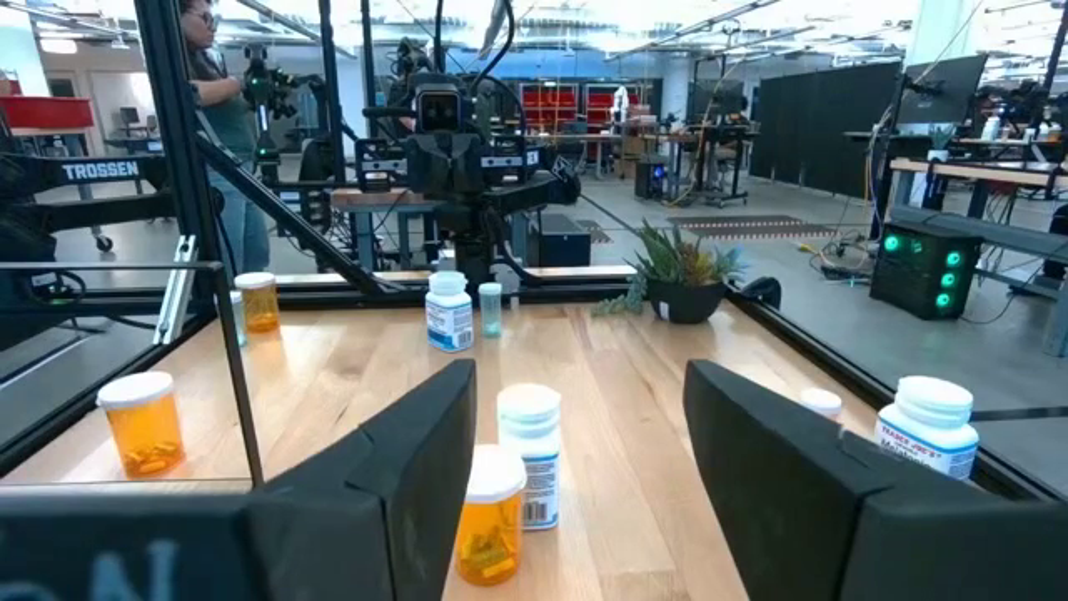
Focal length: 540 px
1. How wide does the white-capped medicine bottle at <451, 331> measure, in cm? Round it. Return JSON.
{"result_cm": 5}
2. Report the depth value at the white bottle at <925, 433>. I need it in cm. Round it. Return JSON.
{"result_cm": 34}
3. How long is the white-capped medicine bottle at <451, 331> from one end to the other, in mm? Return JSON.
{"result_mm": 92}
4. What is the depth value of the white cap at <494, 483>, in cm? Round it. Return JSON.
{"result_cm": 29}
